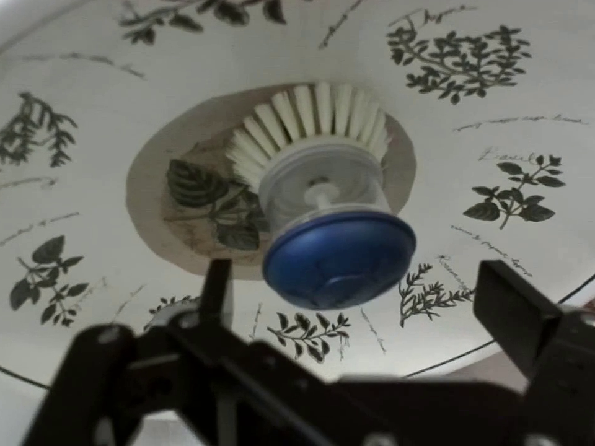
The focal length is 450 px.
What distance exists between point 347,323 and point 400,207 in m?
0.111

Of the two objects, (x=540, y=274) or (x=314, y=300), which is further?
(x=540, y=274)

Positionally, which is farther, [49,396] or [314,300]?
[314,300]

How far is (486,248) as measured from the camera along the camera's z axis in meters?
0.283

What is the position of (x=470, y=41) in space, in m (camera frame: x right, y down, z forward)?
(0.063, -0.067, 0.171)

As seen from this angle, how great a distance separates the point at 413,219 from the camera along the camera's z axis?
0.277m

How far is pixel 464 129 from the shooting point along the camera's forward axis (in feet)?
0.720

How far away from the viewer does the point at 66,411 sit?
0.082m

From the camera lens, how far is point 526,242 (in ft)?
0.873

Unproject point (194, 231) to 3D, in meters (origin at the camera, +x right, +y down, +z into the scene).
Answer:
(-0.058, 0.005, 0.252)

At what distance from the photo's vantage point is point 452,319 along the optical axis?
315 millimetres

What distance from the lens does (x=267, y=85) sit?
0.607 feet

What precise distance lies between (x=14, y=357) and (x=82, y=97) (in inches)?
5.97

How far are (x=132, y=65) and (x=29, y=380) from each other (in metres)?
0.186

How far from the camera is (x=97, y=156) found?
192 millimetres

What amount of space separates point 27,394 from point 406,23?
0.264 m

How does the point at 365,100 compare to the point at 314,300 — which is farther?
the point at 365,100
